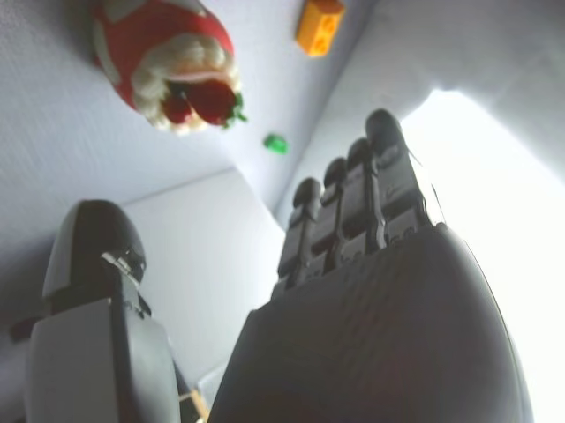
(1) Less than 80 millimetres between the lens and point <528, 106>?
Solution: no
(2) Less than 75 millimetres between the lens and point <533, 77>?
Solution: no
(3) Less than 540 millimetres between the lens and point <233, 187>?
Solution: yes
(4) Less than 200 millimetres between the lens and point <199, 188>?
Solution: no
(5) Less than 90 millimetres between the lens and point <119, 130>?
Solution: no
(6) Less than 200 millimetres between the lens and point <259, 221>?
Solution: no
